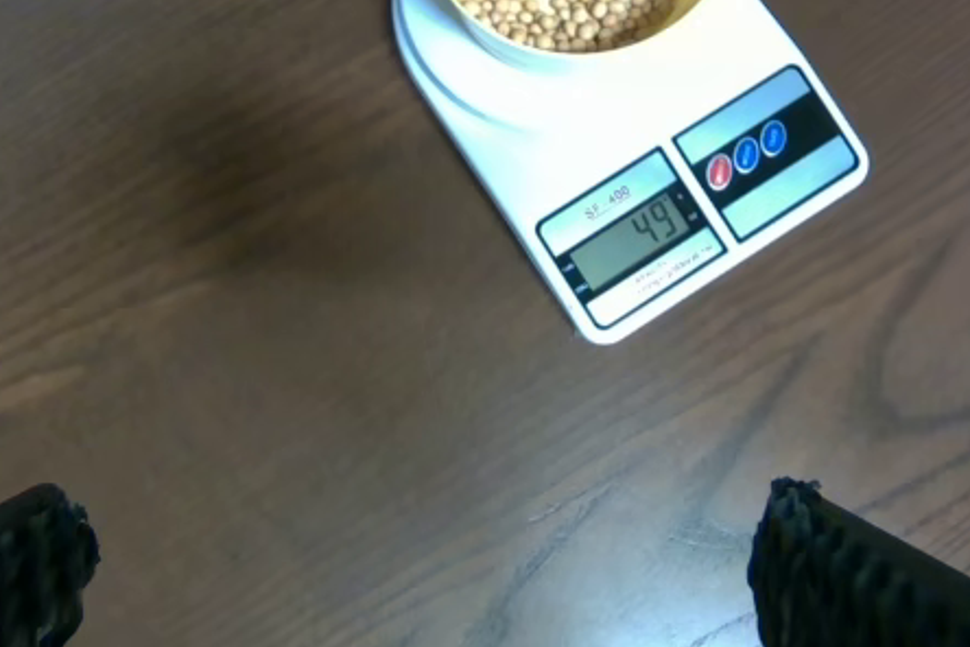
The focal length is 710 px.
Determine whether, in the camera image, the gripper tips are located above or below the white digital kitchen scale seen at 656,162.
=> below
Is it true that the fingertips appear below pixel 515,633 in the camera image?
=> no
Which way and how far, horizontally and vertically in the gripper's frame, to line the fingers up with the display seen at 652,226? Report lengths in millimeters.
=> right by 99 mm, then down by 42 mm
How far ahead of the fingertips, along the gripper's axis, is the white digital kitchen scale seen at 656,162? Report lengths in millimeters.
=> approx. 233 mm
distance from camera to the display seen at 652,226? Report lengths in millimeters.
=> approx. 311 mm
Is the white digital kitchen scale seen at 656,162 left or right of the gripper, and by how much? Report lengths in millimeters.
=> right by 101 mm
